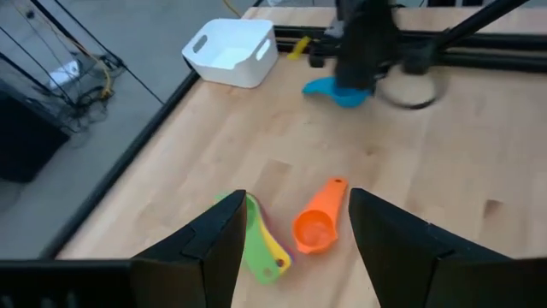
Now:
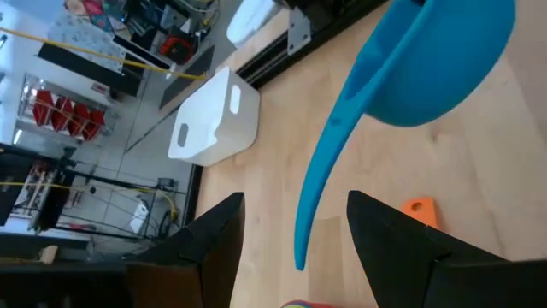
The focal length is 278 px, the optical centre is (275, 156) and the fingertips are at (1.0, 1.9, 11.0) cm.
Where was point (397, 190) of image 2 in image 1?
[333, 168]
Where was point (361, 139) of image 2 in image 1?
[330, 129]
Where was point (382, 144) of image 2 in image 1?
[340, 140]
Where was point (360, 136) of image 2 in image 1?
[330, 127]
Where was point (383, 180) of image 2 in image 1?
[328, 159]
